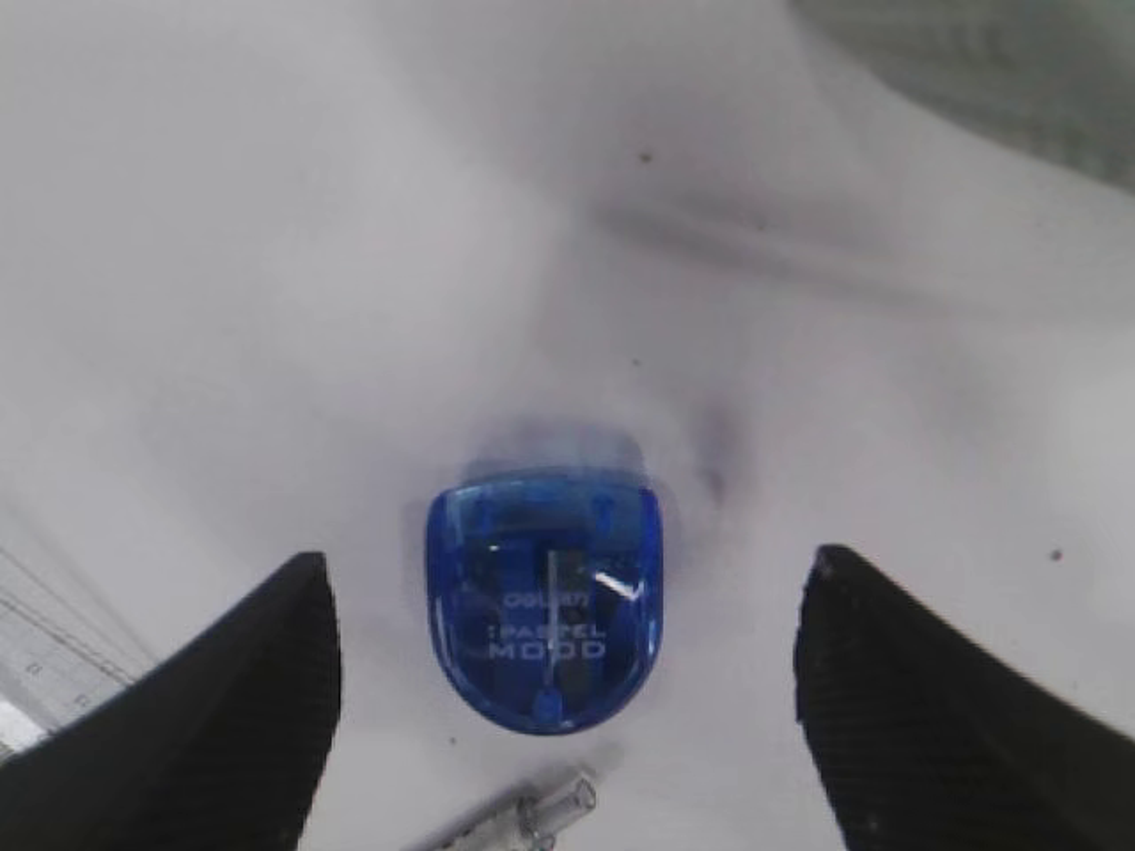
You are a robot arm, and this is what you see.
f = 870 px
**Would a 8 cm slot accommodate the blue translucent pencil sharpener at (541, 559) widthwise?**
Yep.

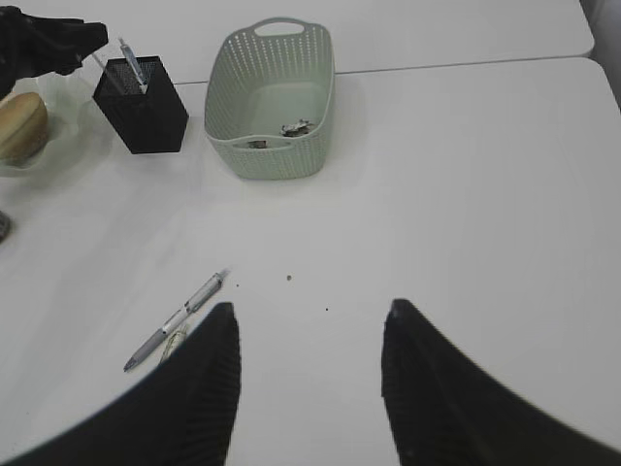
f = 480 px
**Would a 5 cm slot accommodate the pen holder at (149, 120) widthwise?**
Nope.

